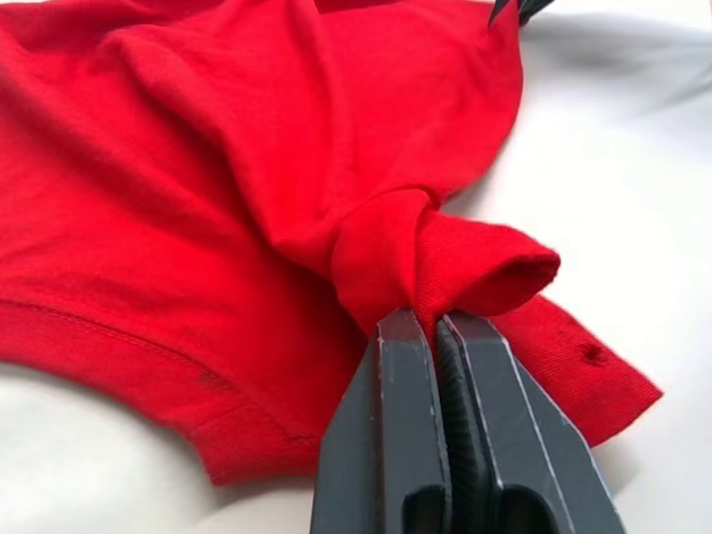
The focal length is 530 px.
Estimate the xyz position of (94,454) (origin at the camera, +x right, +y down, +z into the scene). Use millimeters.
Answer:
(-60, 43, 120)

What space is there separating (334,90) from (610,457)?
0.529 ft

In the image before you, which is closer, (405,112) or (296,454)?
(296,454)

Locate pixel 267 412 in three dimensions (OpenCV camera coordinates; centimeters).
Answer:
(-1.9, 3.2, 11.5)

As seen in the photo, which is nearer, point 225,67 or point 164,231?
point 164,231

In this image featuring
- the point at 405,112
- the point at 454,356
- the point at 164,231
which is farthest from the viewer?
the point at 405,112

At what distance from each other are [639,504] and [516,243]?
8.2cm

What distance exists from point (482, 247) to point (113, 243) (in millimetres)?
109

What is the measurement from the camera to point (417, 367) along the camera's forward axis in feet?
0.226

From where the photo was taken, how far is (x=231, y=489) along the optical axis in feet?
0.376

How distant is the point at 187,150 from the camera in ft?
0.598

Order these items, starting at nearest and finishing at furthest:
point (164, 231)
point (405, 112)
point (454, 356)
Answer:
point (454, 356) < point (164, 231) < point (405, 112)

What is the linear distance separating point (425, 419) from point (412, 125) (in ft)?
0.550

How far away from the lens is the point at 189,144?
0.184 meters

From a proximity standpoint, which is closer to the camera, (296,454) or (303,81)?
(296,454)

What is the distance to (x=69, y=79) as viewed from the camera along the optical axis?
8.29 inches

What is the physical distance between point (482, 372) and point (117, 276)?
10.9 centimetres

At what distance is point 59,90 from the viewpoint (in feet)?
0.649

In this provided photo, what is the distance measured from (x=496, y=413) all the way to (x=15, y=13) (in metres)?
0.249

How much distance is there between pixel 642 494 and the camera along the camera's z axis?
5.02 inches

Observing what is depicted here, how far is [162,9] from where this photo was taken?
0.822 feet

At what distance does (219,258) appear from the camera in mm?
151

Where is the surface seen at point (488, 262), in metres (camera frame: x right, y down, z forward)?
(0.023, -0.001, 0.090)
